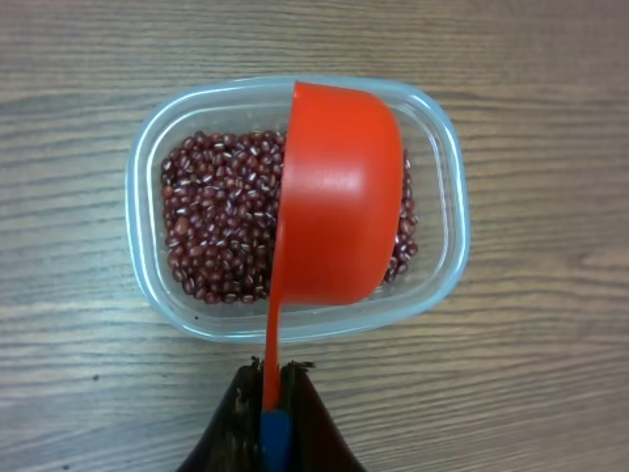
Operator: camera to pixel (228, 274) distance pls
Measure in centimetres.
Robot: 22.0 centimetres, roughly.
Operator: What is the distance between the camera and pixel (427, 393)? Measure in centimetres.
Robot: Depth: 28.6 centimetres.
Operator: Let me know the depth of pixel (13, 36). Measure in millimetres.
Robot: That's 228 millimetres.
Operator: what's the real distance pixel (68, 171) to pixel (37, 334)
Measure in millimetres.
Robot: It's about 94 millimetres.
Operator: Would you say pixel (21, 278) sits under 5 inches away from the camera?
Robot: no
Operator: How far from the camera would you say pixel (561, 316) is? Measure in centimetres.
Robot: Roughly 31.5 centimetres from the viewpoint.
